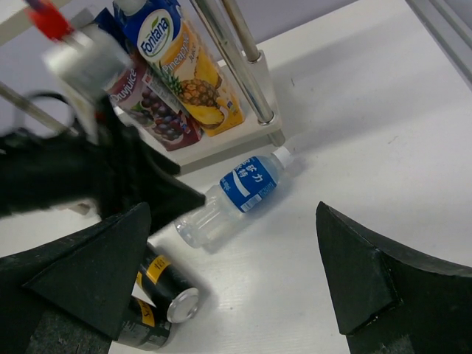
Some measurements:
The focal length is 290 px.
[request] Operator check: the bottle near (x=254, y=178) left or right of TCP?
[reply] right
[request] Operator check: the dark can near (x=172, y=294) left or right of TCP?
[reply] left
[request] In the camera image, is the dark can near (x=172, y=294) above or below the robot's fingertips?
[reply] below
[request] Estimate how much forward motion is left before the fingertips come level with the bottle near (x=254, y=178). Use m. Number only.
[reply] 0.190
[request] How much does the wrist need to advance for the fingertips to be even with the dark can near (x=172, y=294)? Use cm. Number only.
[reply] 4.7
